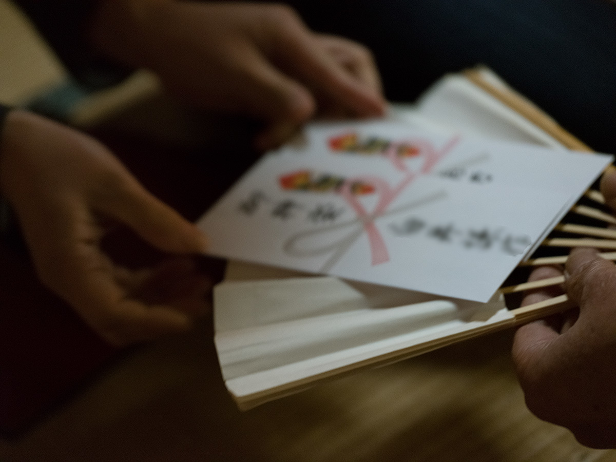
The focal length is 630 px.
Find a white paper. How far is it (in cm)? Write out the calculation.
Location: (404, 208)
Edges: (198, 224), (589, 184)
Span in the image = sqrt((589 - 198)^2 + (224 - 184)^2) = 393 px
True span: about 20.0 cm
Distance from the camera = focal length * true span / span in the image = 630 * 20.0 / 393 = 32.1 cm
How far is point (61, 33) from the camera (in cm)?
45.4
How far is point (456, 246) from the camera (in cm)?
28.9
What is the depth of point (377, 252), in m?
0.300
